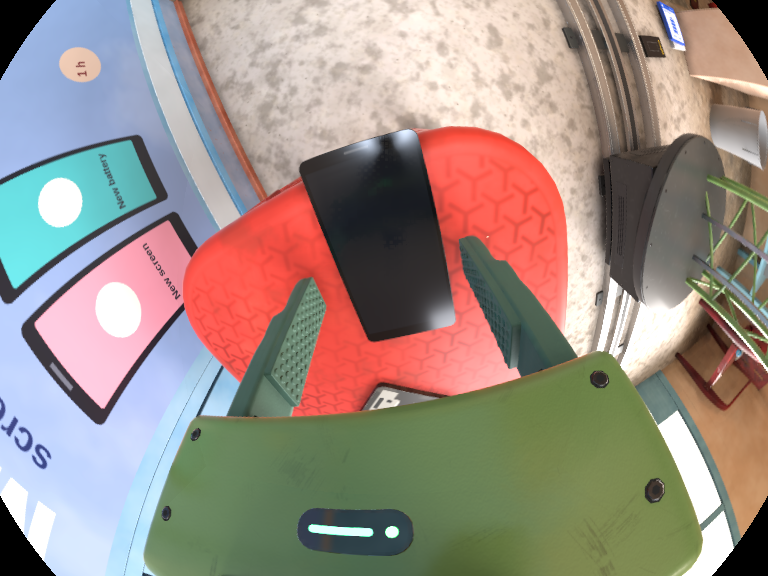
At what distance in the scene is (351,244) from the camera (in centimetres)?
14.7

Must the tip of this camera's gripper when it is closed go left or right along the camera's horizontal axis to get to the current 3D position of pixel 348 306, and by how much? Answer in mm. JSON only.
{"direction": "left", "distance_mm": 26}

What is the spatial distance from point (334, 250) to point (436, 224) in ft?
0.20

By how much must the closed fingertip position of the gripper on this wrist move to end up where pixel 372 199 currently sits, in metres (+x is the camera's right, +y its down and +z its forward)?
(-0.008, -0.037, -0.013)

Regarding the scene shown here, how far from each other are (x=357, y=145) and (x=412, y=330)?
0.12 m

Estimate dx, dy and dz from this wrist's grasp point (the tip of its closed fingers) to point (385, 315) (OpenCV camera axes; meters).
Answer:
(-0.001, 0.028, 0.028)

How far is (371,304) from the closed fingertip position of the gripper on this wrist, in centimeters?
3.2

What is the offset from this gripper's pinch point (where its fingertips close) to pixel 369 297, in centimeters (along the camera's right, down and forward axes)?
(-1.1, 1.5, 2.0)

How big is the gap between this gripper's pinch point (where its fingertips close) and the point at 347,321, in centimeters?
5.5

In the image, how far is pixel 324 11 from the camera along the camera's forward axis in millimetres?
329

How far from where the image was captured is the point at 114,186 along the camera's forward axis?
18.9 centimetres

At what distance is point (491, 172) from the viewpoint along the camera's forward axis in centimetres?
12.6

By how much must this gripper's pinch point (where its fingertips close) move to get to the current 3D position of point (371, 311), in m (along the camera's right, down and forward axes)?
(-0.010, 0.025, 0.026)

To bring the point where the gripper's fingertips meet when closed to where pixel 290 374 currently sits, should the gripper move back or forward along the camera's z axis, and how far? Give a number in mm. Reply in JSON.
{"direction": "back", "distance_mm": 51}

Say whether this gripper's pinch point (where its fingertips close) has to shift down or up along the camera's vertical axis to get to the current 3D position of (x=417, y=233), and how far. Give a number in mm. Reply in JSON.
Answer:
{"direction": "up", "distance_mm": 21}

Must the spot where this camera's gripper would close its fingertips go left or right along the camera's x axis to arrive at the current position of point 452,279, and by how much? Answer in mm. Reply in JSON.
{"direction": "right", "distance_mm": 41}

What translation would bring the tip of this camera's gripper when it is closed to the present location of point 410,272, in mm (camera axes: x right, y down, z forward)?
(14, 0, 11)

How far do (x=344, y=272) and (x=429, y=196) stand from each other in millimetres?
66

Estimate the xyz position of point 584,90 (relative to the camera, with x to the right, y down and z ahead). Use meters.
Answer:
(0.505, -0.497, 0.388)

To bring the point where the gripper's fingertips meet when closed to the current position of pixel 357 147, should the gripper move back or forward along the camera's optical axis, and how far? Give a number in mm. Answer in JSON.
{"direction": "back", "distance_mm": 28}
